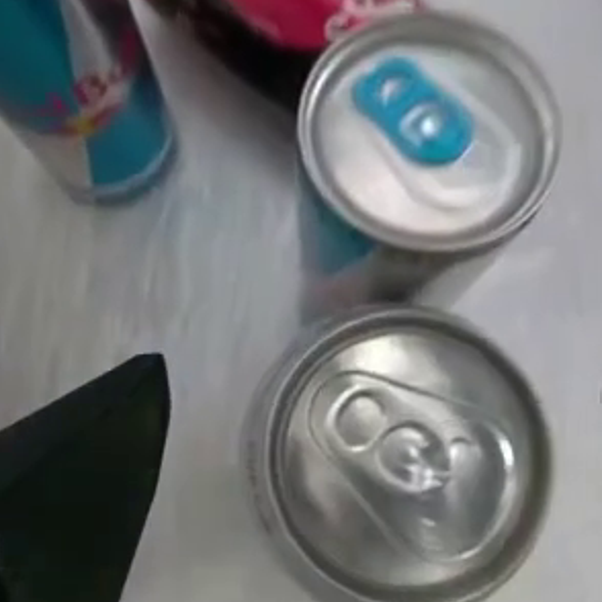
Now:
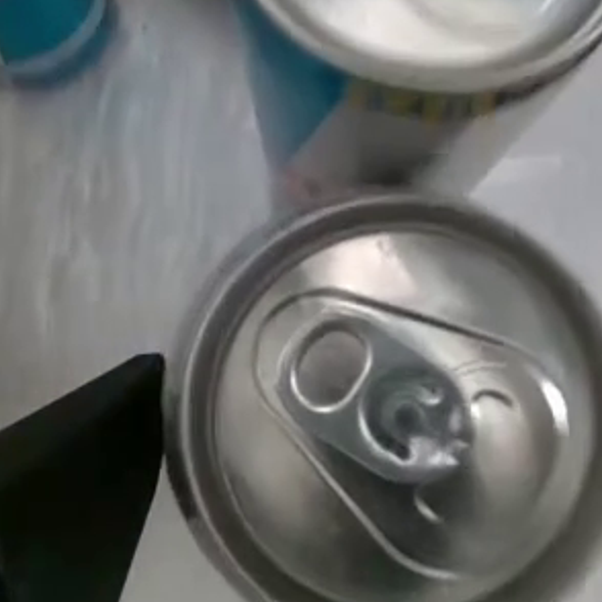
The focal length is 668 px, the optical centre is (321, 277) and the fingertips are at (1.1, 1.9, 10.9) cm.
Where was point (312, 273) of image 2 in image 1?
[346, 360]
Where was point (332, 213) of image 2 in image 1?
[360, 322]
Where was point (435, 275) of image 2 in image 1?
[428, 362]
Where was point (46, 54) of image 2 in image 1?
[124, 181]
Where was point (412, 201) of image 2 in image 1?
[413, 315]
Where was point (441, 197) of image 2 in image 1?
[432, 312]
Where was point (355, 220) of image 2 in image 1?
[375, 326]
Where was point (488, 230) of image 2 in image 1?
[461, 335]
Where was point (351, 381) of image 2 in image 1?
[373, 431]
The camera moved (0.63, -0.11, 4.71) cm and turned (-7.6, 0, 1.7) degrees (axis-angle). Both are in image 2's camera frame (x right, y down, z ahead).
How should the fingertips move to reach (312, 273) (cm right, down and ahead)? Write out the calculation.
Same point in image 1: (346, 360)
Lens distortion: small
Corrected for the turn = (346, 360) rotated by (7.6, 0, -1.7) degrees = (347, 270)
Disparity in x = 347 - 312 = 35 px
Pixels from centre = 347 - 321 = 26 px
Depth = (focal length * move right - pixels from centre * move ahead) / disparity = (668 * 0.63 - 26 * 4.71) / 35 = (420.84 - 122.46) / 35 = 298.38 / 35 = 8.5 cm
Right of the camera = (x - centre x) * depth / focal length = (312 - 321) * 8.5 / 668 = -0.1 cm
Down from the camera = (y - centre y) * depth / focal length = (273 - 277) * 8.5 / 668 = -0.1 cm
From the fingertips = (right, down, depth) - fingertips = (-0.1, -0.1, 8.5) - (1.1, 1.9, 10.9) = (-1.2, -2.0, -2.4) cm
Would closing now pinch that exact spot? no
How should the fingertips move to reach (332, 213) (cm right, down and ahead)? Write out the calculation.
Same point in image 1: (360, 322)
Lens distortion: small
Corrected for the turn = (360, 322) rotated by (7.6, 0, -1.7) degrees = (360, 232)
Disparity in x = 360 - 332 = 28 px
Pixels from centre = 360 - 321 = 39 px
Depth = (focal length * move right - pixels from centre * move ahead) / disparity = (668 * 0.63 - 39 * 4.71) / 28 = (420.84 - 183.69) / 28 = 237.15 / 28 = 8.5 cm
Right of the camera = (x - centre x) * depth / focal length = (332 - 321) * 8.5 / 668 = 0.1 cm
Down from the camera = (y - centre y) * depth / focal length = (213 - 277) * 8.5 / 668 = -0.8 cm
From the fingertips = (right, down, depth) - fingertips = (0.1, -0.8, 8.5) - (1.1, 1.9, 10.9) = (-1.0, -2.7, -2.4) cm
Would closing now pinch that exact spot? no
